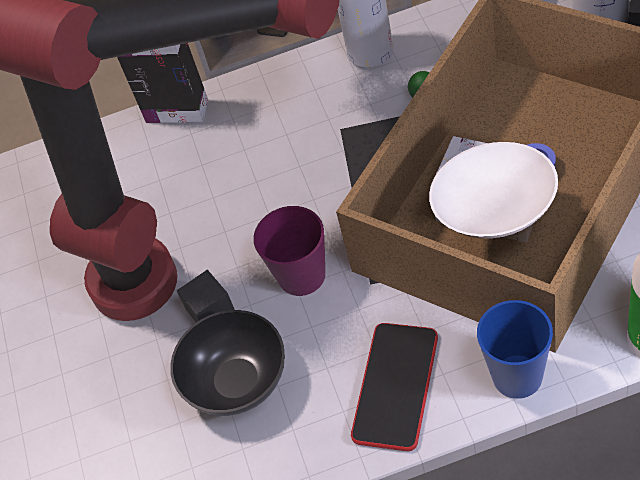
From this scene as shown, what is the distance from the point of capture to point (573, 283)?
1.25m

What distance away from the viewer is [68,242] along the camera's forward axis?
131.8 cm

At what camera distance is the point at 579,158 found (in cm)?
142.9

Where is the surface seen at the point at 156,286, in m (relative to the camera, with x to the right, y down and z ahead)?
(-0.193, 0.055, 1.385)

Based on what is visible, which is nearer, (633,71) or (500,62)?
(633,71)

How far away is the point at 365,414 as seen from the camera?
1.27 metres

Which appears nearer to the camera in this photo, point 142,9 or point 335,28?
point 142,9

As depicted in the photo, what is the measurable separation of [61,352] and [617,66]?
2.484 feet

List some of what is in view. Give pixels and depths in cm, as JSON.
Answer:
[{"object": "block", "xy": [204, 296], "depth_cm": 135.4}, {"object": "bowl", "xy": [228, 362], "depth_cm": 134.5}]

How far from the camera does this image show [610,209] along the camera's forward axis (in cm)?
128.0

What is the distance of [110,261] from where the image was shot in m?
1.30

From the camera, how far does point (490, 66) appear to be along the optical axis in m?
1.54

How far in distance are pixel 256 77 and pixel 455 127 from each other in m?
0.29

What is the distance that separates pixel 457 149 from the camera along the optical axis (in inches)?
54.27

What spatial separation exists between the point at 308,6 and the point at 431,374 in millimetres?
421

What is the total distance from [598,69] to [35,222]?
29.23 inches

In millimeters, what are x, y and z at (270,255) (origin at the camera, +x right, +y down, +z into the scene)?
(-58, 18, 1378)

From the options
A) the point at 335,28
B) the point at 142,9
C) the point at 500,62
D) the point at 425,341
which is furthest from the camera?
the point at 335,28
